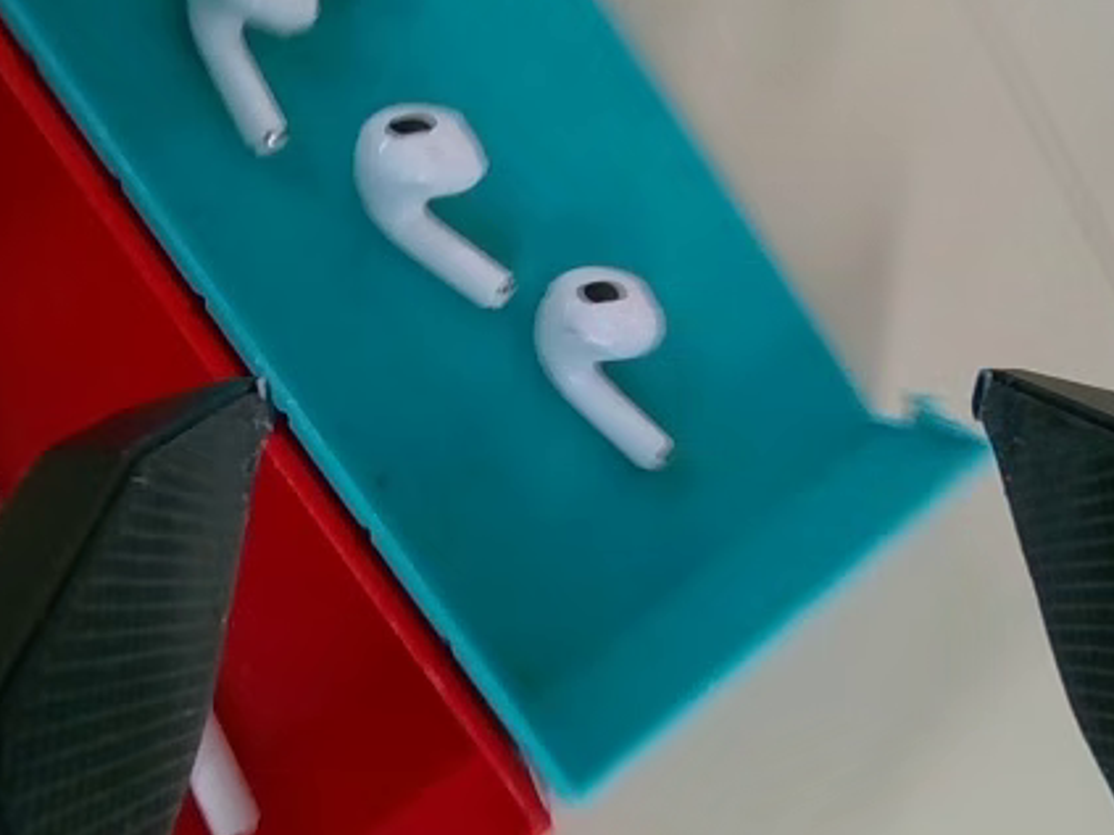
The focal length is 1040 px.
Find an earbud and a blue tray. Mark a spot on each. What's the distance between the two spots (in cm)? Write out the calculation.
Earbud: pixel (601, 317), depth ≈ 19.2 cm
Blue tray: pixel (596, 588), depth ≈ 18.9 cm
Gap in the image plane ≈ 5.0 cm
Depth gap = 19.2 − 18.9 = 0.3 cm
Straight-line distance = √(gap in the image plane² + depth gap²) = √(5.0² + 0.3²) = 5.0 cm
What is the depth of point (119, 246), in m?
0.18
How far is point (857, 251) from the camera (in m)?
0.22
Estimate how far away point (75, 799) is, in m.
0.06
